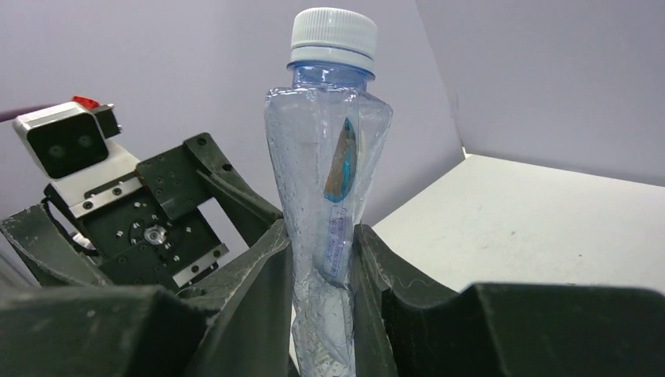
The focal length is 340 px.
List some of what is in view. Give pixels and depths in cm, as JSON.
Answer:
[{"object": "bottle", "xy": [333, 173], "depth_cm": 11.3}]

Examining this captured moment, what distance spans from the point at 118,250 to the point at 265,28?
2.012ft

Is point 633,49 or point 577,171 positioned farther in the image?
point 577,171

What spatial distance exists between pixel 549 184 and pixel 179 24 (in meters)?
0.832

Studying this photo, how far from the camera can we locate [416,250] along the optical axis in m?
0.739

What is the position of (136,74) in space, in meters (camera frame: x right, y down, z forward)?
(-0.365, -0.215, 0.638)

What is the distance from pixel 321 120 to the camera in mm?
109

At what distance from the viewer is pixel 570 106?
669mm

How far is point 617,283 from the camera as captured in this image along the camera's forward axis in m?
0.487

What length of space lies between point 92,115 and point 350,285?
0.213 meters

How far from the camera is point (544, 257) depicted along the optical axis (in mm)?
580

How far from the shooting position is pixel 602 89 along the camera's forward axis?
0.604 metres

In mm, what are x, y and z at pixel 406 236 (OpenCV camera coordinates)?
(178, 113, 793)

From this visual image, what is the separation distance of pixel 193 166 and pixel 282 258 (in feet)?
0.605

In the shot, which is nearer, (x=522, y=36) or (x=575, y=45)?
(x=575, y=45)

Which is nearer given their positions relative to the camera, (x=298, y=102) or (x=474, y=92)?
(x=298, y=102)

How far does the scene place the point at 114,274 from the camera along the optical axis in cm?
22.3

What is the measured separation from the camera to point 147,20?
2.057 ft
